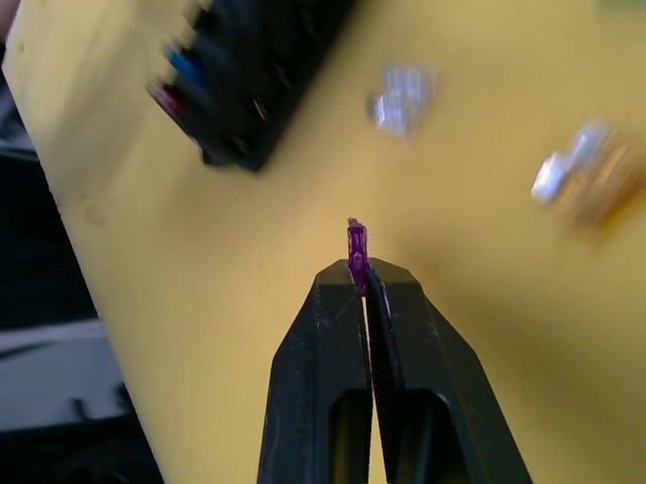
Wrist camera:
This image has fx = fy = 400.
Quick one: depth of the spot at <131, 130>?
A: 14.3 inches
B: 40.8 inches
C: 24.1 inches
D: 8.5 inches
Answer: D: 8.5 inches
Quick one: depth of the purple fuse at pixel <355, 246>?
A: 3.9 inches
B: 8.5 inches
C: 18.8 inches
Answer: A: 3.9 inches
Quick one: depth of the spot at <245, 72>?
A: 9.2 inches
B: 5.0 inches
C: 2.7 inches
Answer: B: 5.0 inches
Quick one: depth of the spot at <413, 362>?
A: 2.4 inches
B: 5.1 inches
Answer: A: 2.4 inches
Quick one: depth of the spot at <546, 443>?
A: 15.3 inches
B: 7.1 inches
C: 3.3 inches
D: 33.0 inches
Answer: C: 3.3 inches
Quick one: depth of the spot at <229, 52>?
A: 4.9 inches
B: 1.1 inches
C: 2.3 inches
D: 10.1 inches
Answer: A: 4.9 inches
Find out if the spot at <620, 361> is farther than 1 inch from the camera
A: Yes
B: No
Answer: A: Yes
